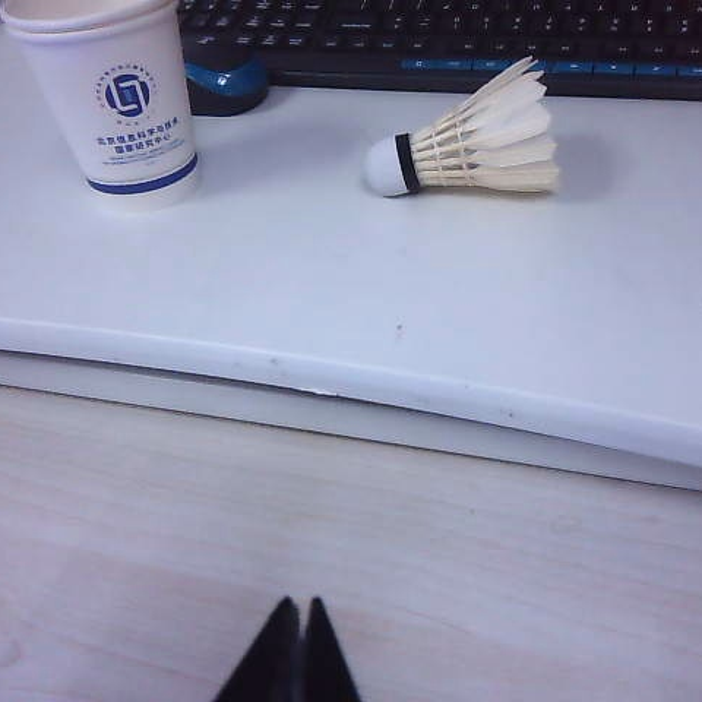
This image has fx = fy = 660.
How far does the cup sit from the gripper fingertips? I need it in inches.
10.1 inches.
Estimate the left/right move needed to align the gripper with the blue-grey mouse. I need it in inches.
Left: 3.2 inches.
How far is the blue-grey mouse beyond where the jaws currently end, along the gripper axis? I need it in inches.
14.2 inches.
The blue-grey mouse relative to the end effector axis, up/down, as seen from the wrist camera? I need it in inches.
Up: 0.4 inches.
